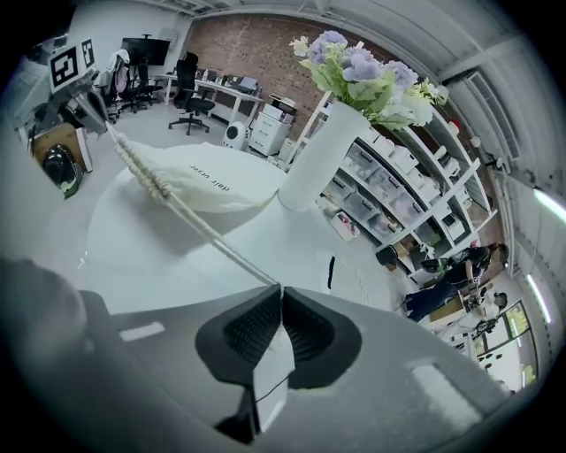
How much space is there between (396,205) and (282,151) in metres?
1.752

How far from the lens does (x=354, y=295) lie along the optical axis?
107.6 centimetres

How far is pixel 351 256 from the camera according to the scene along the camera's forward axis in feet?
4.658

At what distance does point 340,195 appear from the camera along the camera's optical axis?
1.579 meters

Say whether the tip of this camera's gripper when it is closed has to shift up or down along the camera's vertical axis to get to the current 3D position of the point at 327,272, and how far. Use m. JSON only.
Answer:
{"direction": "down", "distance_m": 0.046}

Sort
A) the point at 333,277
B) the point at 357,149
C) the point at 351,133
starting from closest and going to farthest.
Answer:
1. the point at 351,133
2. the point at 333,277
3. the point at 357,149

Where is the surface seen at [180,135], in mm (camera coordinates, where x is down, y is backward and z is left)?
(-1212, -1401, 1430)

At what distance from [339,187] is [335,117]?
4.852ft

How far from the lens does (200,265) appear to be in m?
0.154

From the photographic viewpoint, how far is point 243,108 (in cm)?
200.1

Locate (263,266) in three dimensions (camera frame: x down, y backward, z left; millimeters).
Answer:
(67, -196, 29)

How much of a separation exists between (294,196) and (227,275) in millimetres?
205

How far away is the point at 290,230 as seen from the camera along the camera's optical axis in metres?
0.271

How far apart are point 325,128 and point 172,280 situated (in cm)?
32.4

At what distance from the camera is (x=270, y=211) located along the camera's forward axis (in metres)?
0.277

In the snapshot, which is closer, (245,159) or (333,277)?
(245,159)

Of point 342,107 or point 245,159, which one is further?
point 245,159

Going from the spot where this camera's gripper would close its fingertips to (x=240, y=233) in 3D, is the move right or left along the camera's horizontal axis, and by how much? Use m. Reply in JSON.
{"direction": "left", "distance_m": 0.064}

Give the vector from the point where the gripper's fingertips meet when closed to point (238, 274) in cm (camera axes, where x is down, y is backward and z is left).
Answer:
(1.8, -6.4, 5.4)

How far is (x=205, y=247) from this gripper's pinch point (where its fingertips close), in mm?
122

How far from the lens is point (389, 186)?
1.324 m

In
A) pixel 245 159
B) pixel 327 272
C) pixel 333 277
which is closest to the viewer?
pixel 327 272

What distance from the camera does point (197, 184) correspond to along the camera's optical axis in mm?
206

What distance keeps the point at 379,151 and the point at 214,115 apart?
3197 millimetres

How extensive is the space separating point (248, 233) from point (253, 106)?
9.029 ft

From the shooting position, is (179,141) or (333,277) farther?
(179,141)

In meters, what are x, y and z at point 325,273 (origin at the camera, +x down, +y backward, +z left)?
(0.099, -0.243, -0.082)
